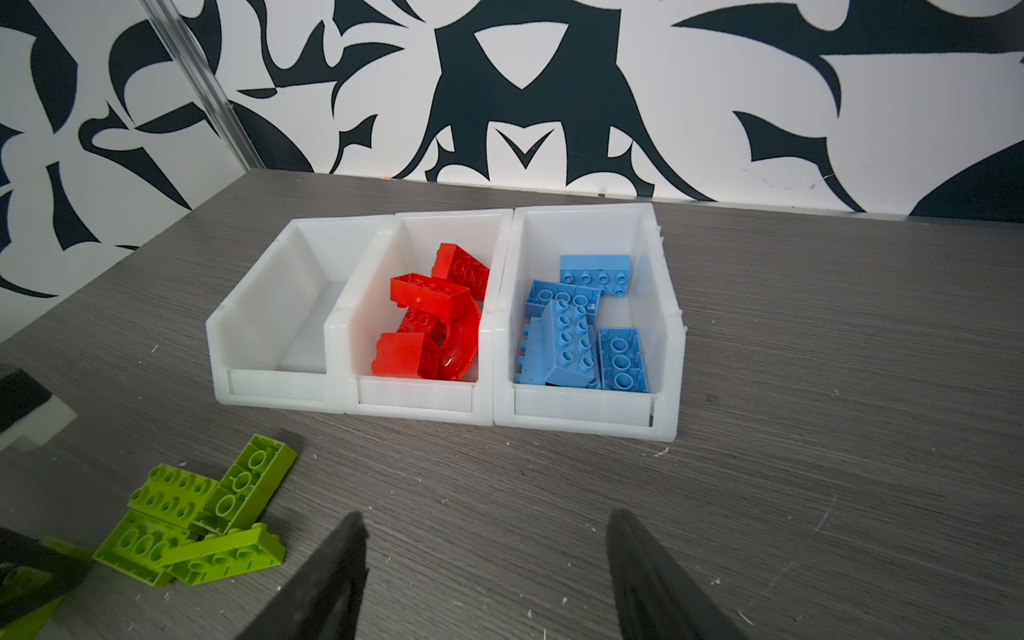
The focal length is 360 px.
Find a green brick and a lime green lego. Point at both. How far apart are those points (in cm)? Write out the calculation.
Green brick: pixel (236, 503), depth ≈ 25.5 cm
Lime green lego: pixel (172, 496), depth ≈ 26.8 cm
Difference across the image ≈ 5.7 cm
Depth difference = 26.8 - 25.5 = 1.3 cm
Straight-line distance = sqrt(difference across the image^2 + depth difference^2) = sqrt(5.7^2 + 1.3^2) = 5.8 cm
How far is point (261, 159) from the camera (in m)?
0.747
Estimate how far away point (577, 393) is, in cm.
24.3
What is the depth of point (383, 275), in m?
0.314
